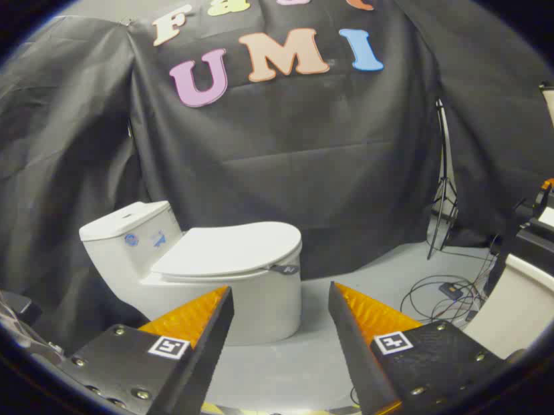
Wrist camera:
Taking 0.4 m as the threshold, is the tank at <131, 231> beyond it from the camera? Yes
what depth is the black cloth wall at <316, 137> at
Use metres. 0.857 m.
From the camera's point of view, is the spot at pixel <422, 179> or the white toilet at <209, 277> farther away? Probably the spot at pixel <422, 179>.
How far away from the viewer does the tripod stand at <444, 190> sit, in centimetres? 96.8 cm, roughly.
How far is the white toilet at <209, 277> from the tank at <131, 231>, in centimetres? ~29.6 cm
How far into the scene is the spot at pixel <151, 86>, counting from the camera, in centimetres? Maybe 80.8 cm.
